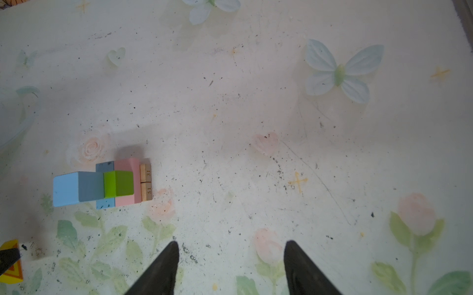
> Is the measured width of the blue cube near (77, 186) above 1 centimeter?
Yes.
> Picture the camera frozen in place: which way must the pink brick near (128, 164) move to reach the horizontal centre of the image?
Right.
> If the green brick near (117, 179) had to go to where the light blue brick near (102, 167) is, what would the move be in the camera's left/right, up/down and forward/back directions?
4.5 centimeters to the left, 1.2 centimeters up and 3.5 centimeters forward.
